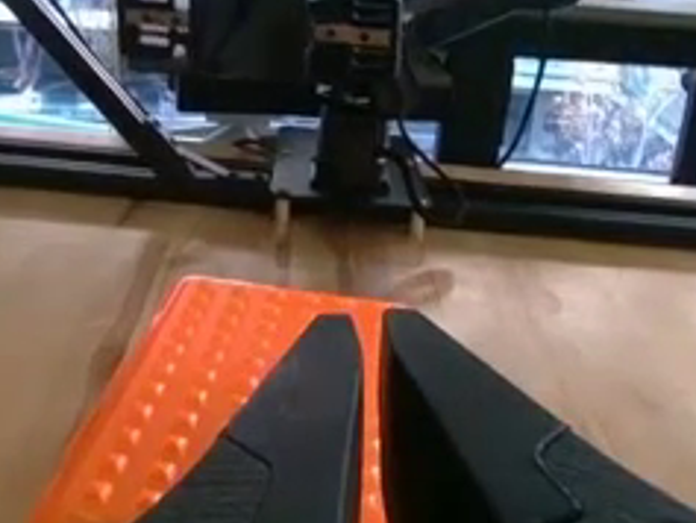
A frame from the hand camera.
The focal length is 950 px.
Seen from the camera, which is farther off, the spot at [591, 433] or the spot at [350, 260]? The spot at [350, 260]
Need depth of the spot at [465, 489] from the camera. Around 6.9 cm
depth of the spot at [662, 204] Around 84.1 cm
